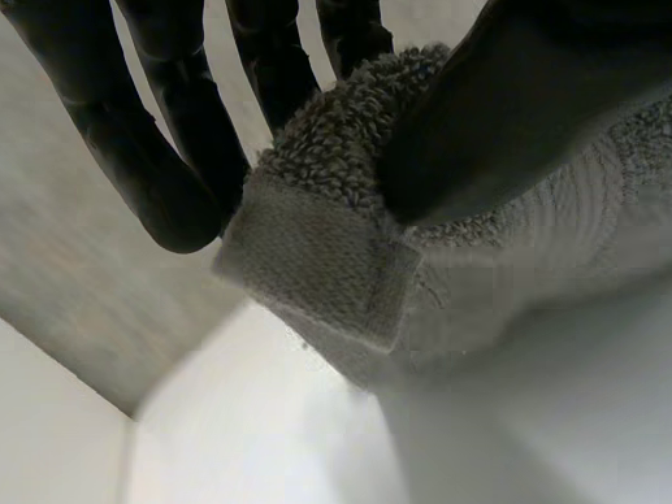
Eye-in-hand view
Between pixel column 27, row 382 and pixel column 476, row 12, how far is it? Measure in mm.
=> 755
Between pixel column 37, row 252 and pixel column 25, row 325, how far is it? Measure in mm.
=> 94
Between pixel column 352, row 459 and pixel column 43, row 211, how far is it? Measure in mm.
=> 497
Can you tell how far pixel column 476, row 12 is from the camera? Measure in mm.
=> 735
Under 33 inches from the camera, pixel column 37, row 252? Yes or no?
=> Yes
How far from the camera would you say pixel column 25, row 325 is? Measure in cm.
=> 62.6
